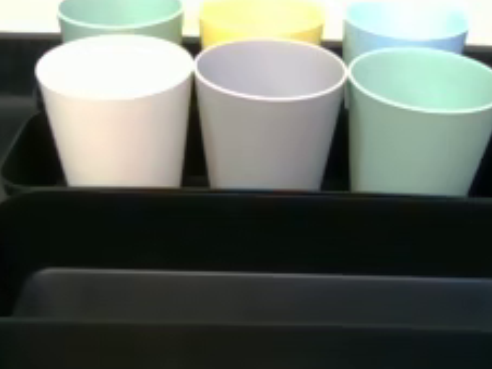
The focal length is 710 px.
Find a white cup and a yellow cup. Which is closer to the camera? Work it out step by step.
White cup: pixel (111, 79), depth ≈ 35.4 cm
Yellow cup: pixel (246, 16), depth ≈ 39.6 cm
Compare the depths: 35.4 < 39.6
Closer to the camera: white cup
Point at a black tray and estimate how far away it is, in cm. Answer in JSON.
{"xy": [126, 287], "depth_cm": 33.1}
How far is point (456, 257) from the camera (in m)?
0.331
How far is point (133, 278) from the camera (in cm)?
33.4
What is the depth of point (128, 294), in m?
0.327
